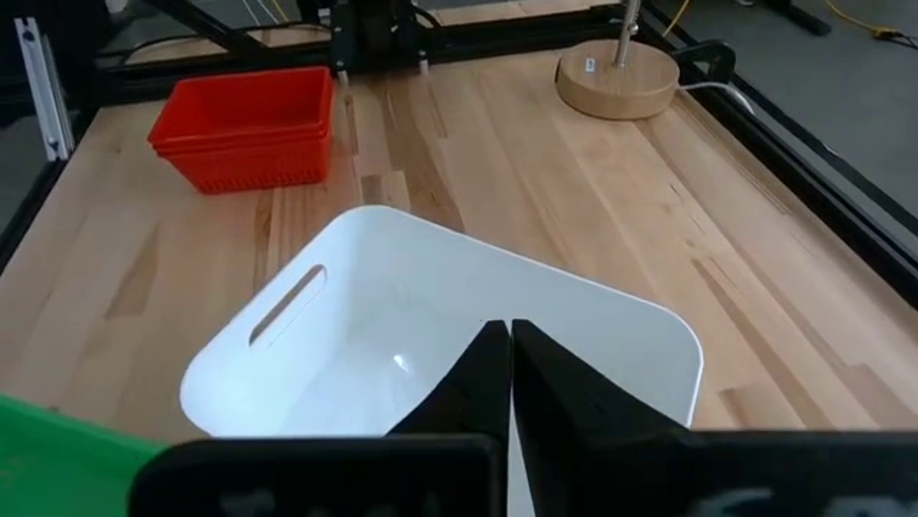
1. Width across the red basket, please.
0.156 metres
